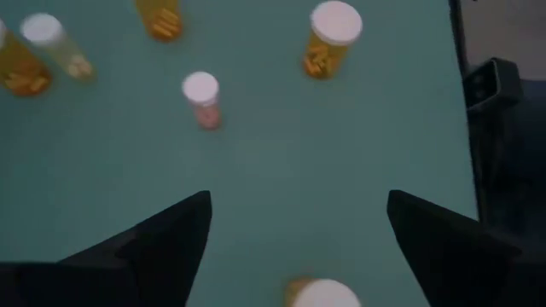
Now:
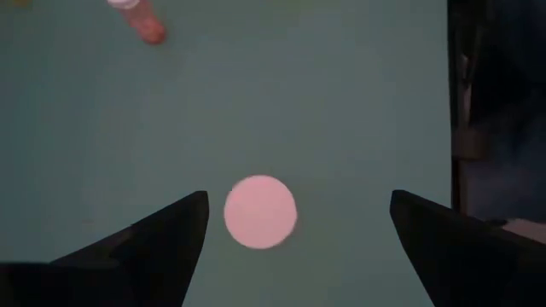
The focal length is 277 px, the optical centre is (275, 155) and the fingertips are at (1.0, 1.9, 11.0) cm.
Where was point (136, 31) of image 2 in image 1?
[197, 120]
